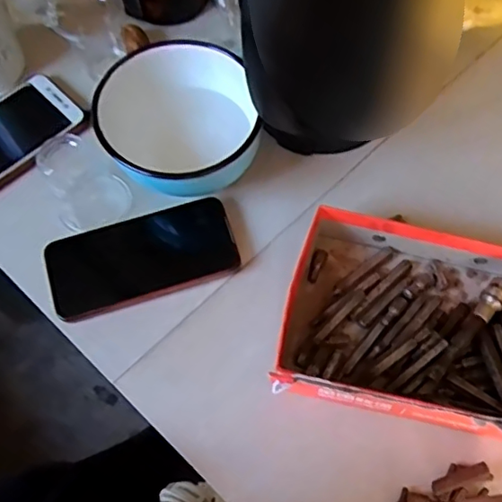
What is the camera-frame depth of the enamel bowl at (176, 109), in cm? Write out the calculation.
Edge pixels: (92, 120), (260, 121)
Physical size across the view ≈ 14.9 cm
Apparent size = √((260 − 92)² + (121 − 120)²) = 168 px
Focal length ≈ 570 px
Depth = focal length × physical size / apparent size = 570 × 14.9 / 168 = 50.6 cm
